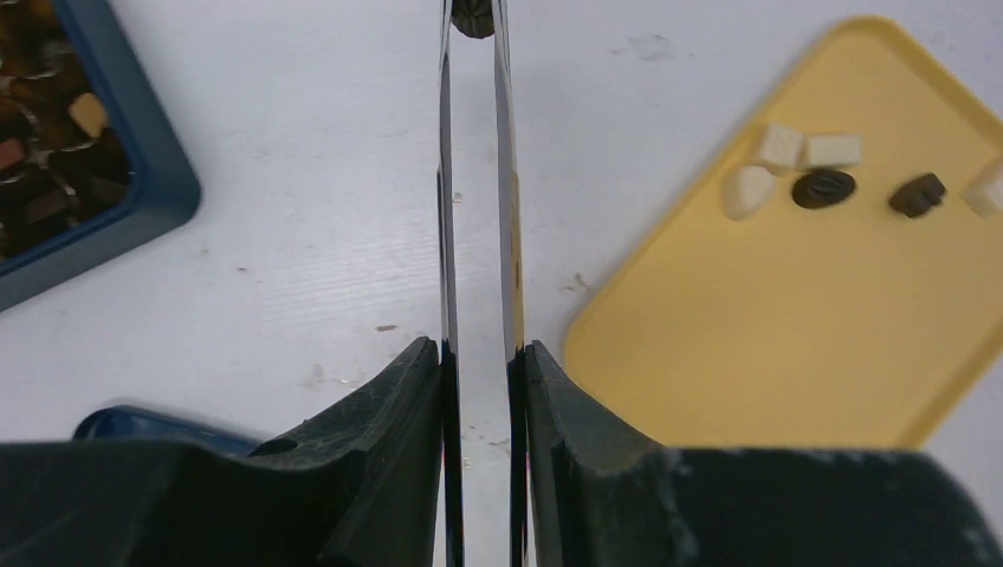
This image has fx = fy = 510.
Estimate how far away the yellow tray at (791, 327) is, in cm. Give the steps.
True size ≈ 22.3 cm
Edge pixels: (703, 174), (960, 397)
Size in pixels = √((960 - 703)² + (397 - 174)²) = 340 px
Distance from the camera = focal length × true size / size in pixels = 510 × 22.3 / 340 = 33.5 cm
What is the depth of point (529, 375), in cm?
11.3
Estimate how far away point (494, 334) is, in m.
0.326
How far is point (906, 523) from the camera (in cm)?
3.0
